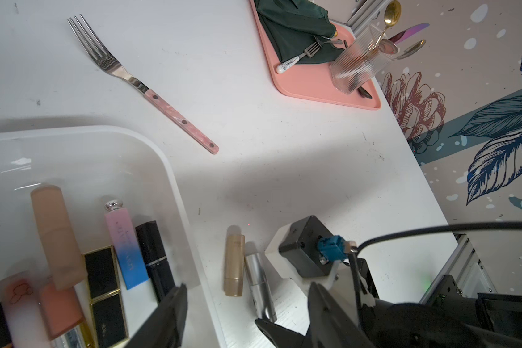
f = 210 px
### How deep is the fork near (x=98, y=53) relative to the fingertips, in the gripper's pointing direction? Use a full sentence.
Moving straight along its axis, the tool tip reaches the level of the fork near (x=98, y=53) after 231 mm.

### How far up or down in the gripper frame must the TCP shift to be aligned with the fork near (x=98, y=53)? Use a full sentence.
In the tool frame, the up-or-down offset from the tool line to the fork near (x=98, y=53) is 99 mm up.

### Is the fork near (x=98, y=53) on the gripper's right or left side? Use a full sentence.
With respect to the fingers, the fork near (x=98, y=53) is located on the left.

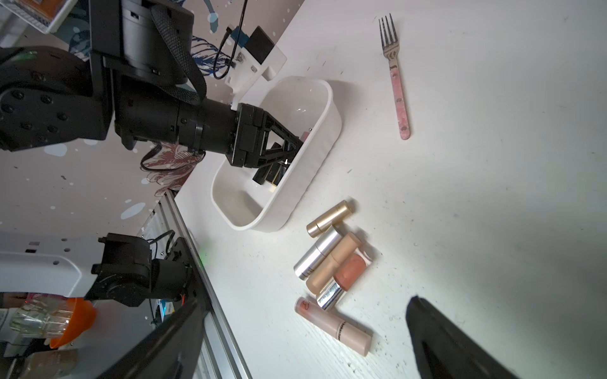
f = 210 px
### How deep is the beige tube near (x=351, y=336) relative to the fingertips, in the gripper's pointing direction? Use a full sentence.
Moving straight along its axis, the tool tip reaches the level of the beige tube near (x=351, y=336) after 67 mm.

### How far up or down in the gripper frame must the TCP shift to be aligned with the beige tube near (x=351, y=336)? Use a full sentence.
In the tool frame, the up-or-down offset from the tool line to the beige tube near (x=351, y=336) is 133 mm down.

### Is the beige tube near (x=351, y=336) on the gripper's right or left side? Use a full sentence.
With respect to the fingers, the beige tube near (x=351, y=336) is located on the right.

